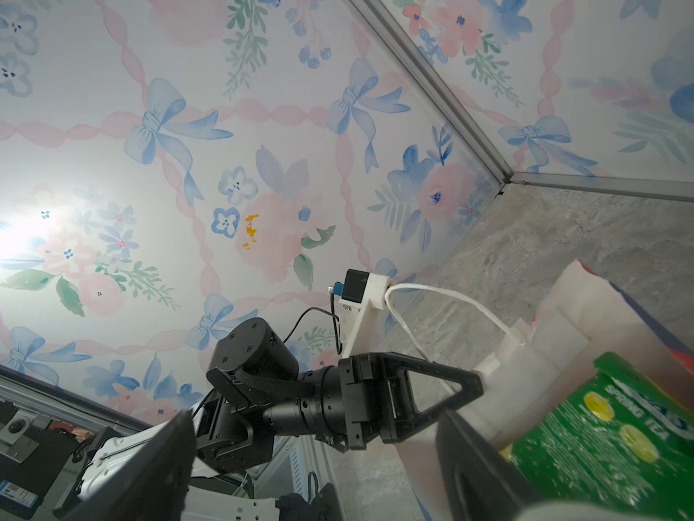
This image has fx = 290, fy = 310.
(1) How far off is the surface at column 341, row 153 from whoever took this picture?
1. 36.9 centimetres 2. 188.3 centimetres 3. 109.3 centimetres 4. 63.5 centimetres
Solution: 4
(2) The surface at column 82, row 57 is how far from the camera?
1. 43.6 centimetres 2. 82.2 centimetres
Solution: 1
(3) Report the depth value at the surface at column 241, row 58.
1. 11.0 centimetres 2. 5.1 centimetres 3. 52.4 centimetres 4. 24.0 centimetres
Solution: 3
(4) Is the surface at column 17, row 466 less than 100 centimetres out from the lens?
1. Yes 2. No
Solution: 1
